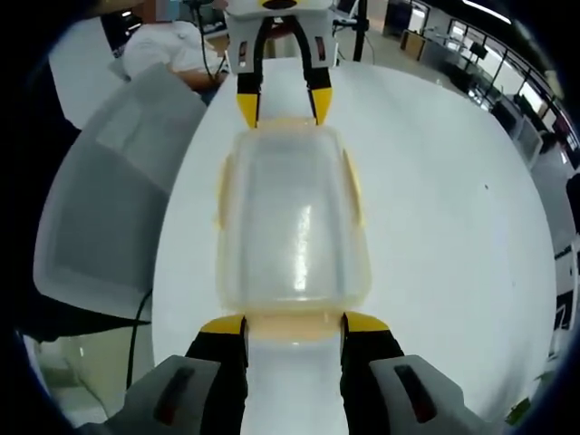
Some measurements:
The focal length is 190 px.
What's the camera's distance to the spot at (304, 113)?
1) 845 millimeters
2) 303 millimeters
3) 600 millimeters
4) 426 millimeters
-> 2
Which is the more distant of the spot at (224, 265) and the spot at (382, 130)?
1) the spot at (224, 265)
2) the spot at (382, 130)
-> 2
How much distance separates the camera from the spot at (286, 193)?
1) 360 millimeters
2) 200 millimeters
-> 2
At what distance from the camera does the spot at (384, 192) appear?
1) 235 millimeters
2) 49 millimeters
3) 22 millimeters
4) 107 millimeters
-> 1
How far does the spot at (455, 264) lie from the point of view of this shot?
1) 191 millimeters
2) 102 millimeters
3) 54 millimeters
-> 1
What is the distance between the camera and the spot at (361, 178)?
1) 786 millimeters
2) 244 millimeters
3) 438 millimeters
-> 2
